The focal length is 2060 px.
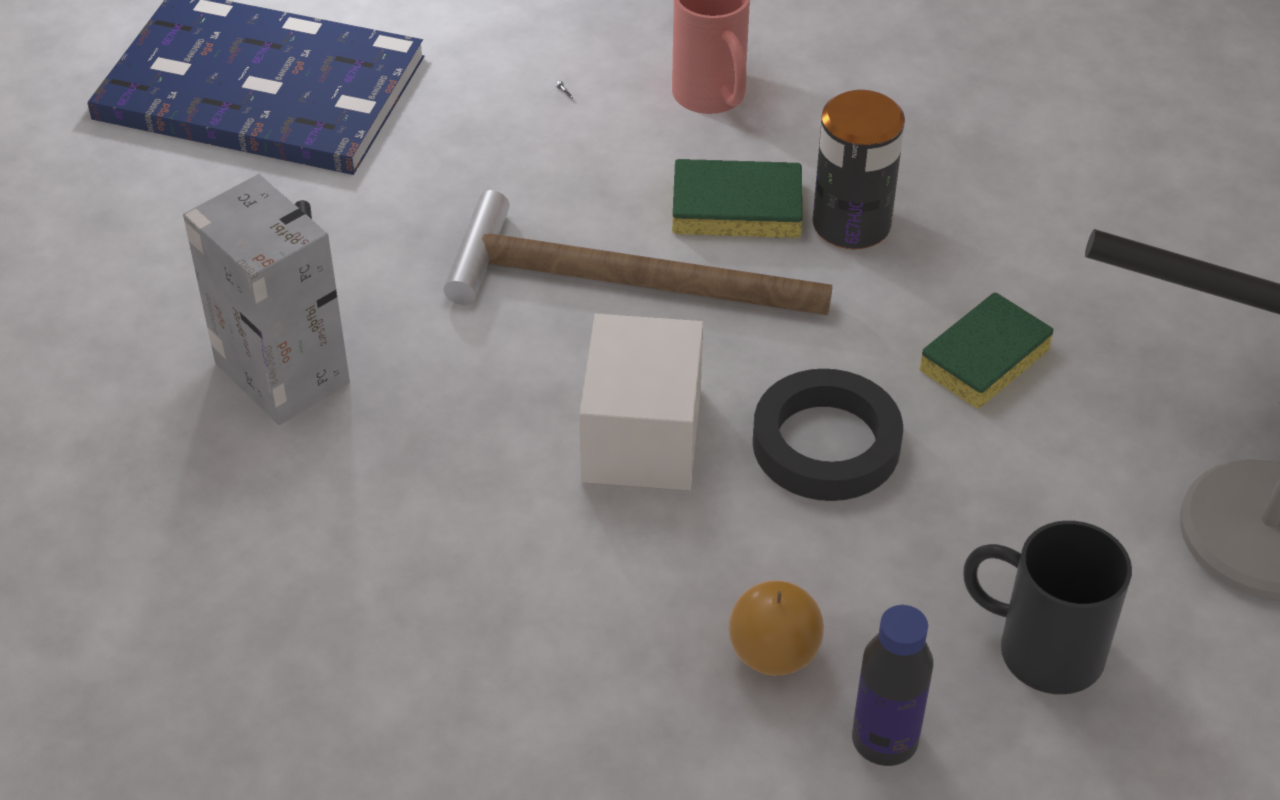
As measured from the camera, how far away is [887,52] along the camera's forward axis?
6.189 feet

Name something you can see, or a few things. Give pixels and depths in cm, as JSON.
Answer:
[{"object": "book", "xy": [259, 82], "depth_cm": 182.3}, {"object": "mug", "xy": [710, 54], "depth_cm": 177.8}]

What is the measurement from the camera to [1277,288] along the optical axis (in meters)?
1.512

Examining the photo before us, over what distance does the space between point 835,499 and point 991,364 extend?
17.3 centimetres

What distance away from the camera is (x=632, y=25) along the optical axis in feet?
6.272

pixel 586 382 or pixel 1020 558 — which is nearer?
pixel 1020 558

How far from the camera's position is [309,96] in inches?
71.27

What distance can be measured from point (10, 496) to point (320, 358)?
9.82 inches

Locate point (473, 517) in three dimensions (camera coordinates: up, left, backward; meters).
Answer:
(-0.086, 0.122, -1.517)

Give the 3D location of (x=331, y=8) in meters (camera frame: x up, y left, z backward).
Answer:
(0.366, 0.288, -1.927)

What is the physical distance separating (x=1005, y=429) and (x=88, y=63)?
0.895 m

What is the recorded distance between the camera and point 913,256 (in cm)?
170.6

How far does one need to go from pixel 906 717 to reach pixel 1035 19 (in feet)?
2.734

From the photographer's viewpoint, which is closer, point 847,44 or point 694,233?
point 694,233

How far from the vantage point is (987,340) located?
1607 millimetres

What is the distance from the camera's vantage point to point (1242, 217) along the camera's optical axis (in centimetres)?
173.9

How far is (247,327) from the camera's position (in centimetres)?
151.9
